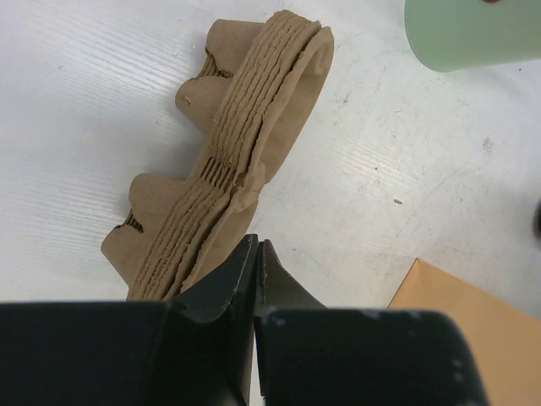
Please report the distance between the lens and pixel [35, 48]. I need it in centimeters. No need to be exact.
22 cm
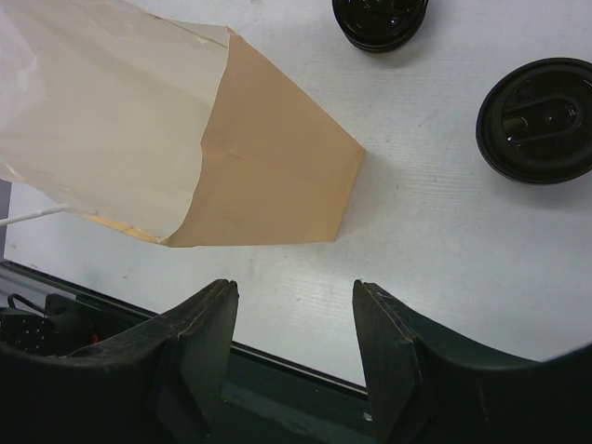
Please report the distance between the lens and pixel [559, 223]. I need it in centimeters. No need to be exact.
33 cm
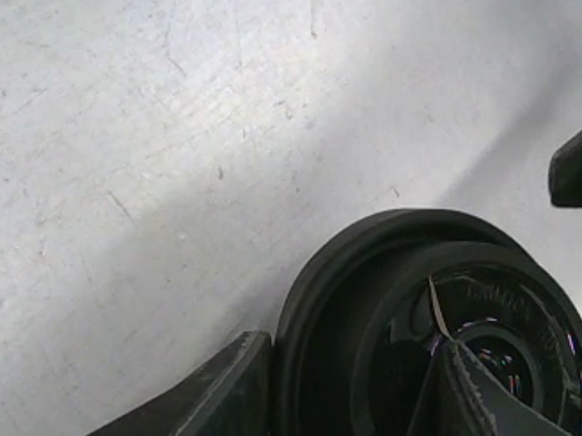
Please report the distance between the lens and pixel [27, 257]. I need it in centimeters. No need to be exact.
21 cm
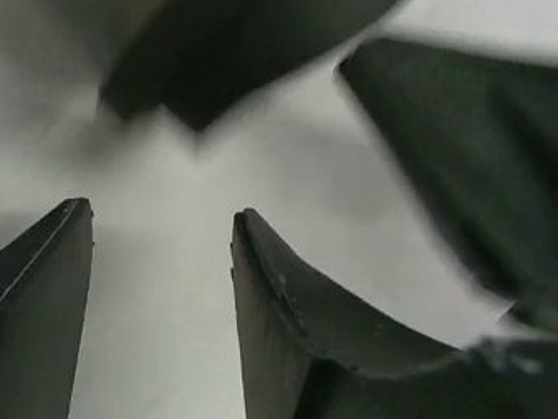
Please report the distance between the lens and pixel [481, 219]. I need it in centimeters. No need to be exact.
16 cm
